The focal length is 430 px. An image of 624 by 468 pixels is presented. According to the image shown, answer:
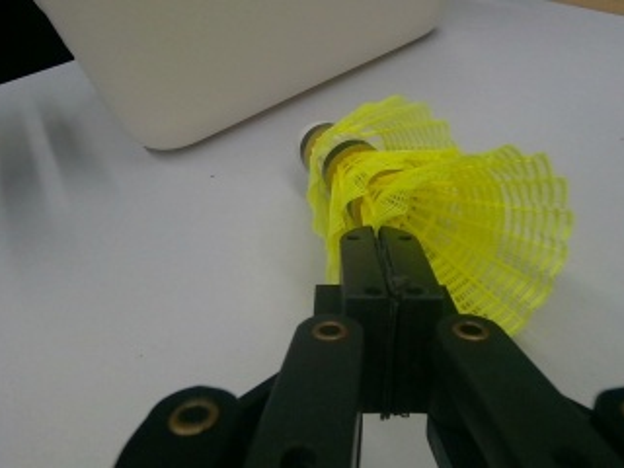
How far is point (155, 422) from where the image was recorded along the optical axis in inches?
2.22

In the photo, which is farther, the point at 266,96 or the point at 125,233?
the point at 266,96

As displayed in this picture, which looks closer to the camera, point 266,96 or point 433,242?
point 433,242

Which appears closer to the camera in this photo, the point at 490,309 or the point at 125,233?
the point at 490,309

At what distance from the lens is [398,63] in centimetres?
29.0

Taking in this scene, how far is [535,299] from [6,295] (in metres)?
0.225

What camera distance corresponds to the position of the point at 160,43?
215 millimetres

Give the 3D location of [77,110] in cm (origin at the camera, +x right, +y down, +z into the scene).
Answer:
(-17.8, -9.4, 33.3)

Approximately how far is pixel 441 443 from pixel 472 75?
24.7 centimetres

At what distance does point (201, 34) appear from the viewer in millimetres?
221

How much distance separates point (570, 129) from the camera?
20.6cm

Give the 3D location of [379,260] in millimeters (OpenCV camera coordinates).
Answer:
(15, 6, 93)

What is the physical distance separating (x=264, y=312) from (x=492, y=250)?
0.088m

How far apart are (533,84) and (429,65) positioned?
0.069 m

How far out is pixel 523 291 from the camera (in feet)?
0.443

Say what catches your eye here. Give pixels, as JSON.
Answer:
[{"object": "yellow mesh", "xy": [472, 221]}]

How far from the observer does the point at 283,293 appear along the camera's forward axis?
0.560ft

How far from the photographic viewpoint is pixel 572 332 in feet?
0.440
